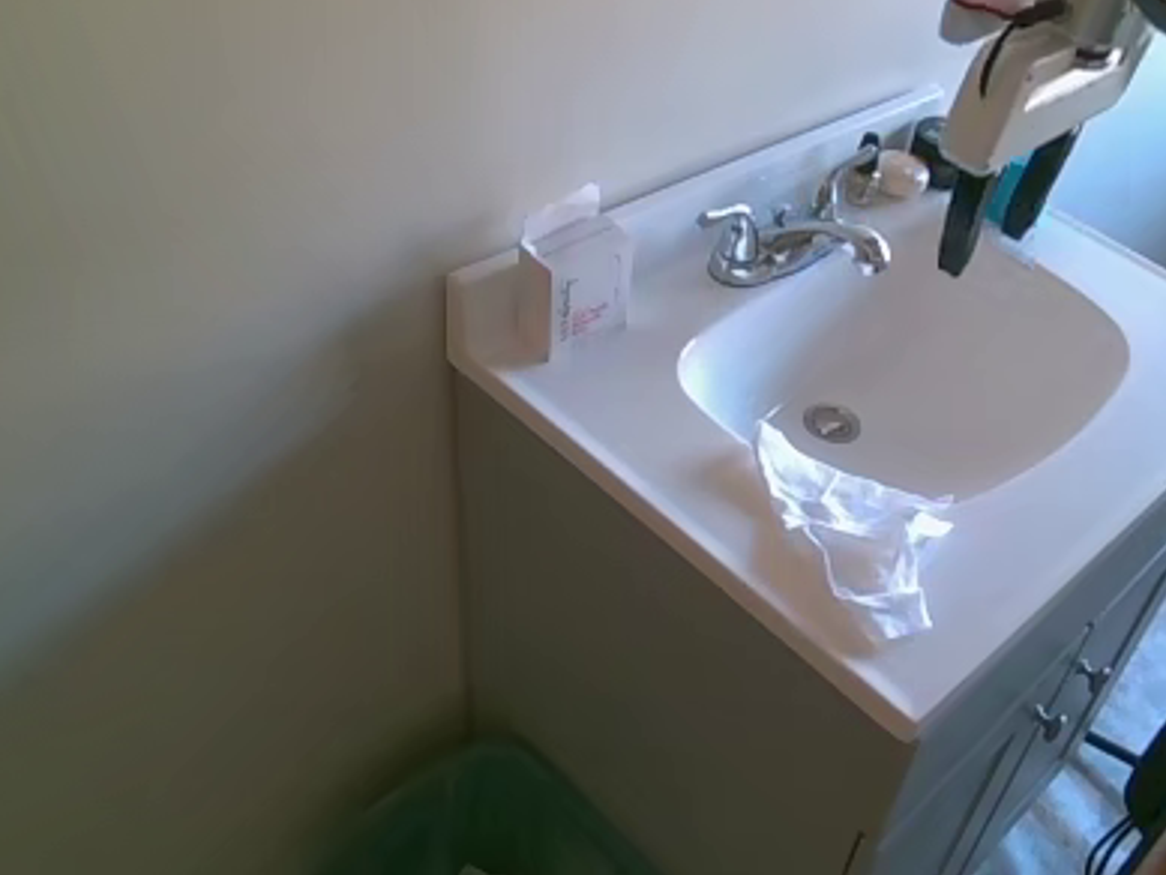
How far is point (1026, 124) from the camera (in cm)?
71.9
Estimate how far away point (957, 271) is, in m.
0.81
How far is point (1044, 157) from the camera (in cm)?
82.9
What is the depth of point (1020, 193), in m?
0.85
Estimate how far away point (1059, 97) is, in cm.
73.5
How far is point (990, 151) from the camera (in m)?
0.70
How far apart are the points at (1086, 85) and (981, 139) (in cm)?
11.3
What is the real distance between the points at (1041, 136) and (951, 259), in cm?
10.2
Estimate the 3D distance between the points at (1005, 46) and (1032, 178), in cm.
18.5
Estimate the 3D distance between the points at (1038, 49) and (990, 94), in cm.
3.8
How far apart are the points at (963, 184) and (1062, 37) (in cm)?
10.7
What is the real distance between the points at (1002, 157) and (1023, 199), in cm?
14.1
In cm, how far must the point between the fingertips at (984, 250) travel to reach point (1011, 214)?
4.3
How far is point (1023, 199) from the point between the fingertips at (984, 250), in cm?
4.9
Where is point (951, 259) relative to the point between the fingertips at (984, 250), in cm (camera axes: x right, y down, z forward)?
-3.0, 1.2, -3.8
